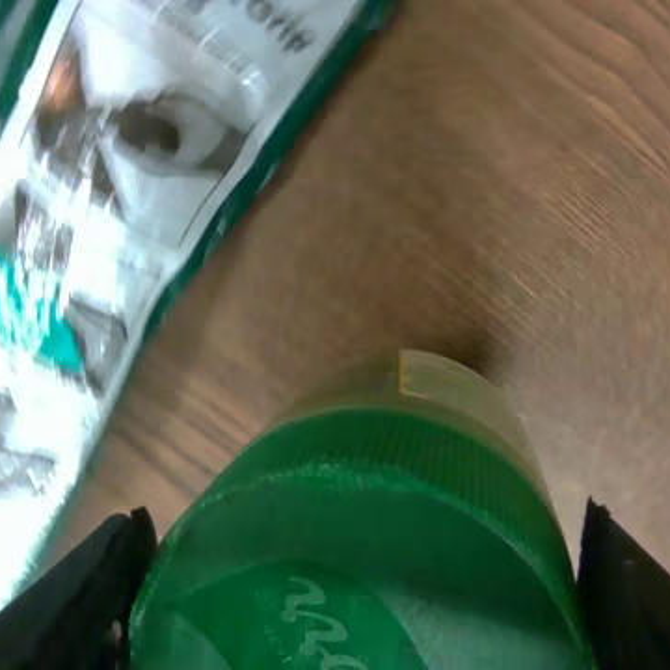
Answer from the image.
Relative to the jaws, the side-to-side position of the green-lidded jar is 0.002 m right.
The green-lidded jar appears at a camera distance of 0.080 m.
